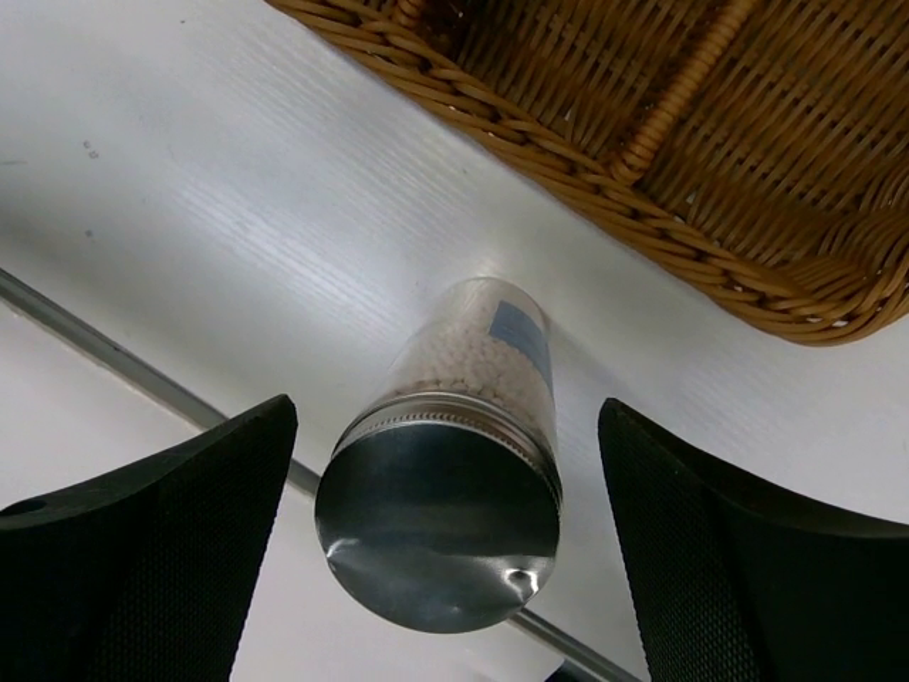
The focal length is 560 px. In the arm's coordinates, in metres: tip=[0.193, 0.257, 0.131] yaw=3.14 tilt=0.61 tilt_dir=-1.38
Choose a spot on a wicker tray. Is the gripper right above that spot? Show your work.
Wicker tray: pixel (727, 135)
Going straight down, the gripper lands at: (445, 408)
Offset right in the image ≈ 0.095 m
Offset up in the image ≈ 0.075 m
Image right, in the arm's axes = (cos(yaw), sin(yaw)) = (cos(3.14), sin(3.14)) = (-1.000, 0.002)
Image up, in the arm's axes = (-sin(yaw), cos(yaw)) = (-0.002, -1.000)
Move = offset right × image right + offset up × image up = 0.095 × (-1.000, 0.002) + 0.075 × (-0.002, -1.000) = (-0.095, -0.075) m
New position = tip + move = (0.193, 0.257) + (-0.095, -0.075) = (0.098, 0.182) m
Distance to move = √((-0.095)² + (-0.075)²) = 0.121 m
Lined up (within 0.02 m)? 0.121 ≥ 0.02, so no
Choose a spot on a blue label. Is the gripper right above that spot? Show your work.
Blue label: pixel (513, 327)
Going straight down, the gripper lands at: (445, 408)
Offset right in the image ≈ 0.015 m
Offset up in the image ≈ 0.009 m
Image right, in the arm's axes = (cos(yaw), sin(yaw)) = (cos(3.14), sin(3.14)) = (-1.000, 0.002)
Image up, in the arm's axes = (-sin(yaw), cos(yaw)) = (-0.002, -1.000)
Move = offset right × image right + offset up × image up = 0.015 × (-1.000, 0.002) + 0.009 × (-0.002, -1.000) = (-0.015, -0.009) m
New position = tip + move = (0.193, 0.257) + (-0.015, -0.009) = (0.178, 0.248) m
Distance to move = √((-0.015)² + (-0.009)²) = 0.017 m
Lined up (within 0.02 m)? 0.017 < 0.02, so yes
